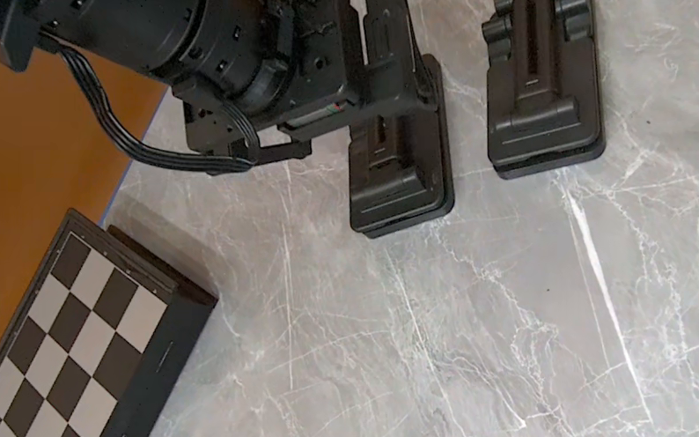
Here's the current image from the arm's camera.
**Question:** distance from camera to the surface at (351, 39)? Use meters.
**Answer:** 0.311 meters

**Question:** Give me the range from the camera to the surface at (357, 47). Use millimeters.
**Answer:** 313 millimeters

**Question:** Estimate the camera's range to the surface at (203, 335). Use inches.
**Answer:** 19.0 inches

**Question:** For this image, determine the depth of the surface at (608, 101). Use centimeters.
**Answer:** 35.5 centimeters

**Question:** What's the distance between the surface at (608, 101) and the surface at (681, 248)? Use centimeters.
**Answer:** 10.2 centimeters

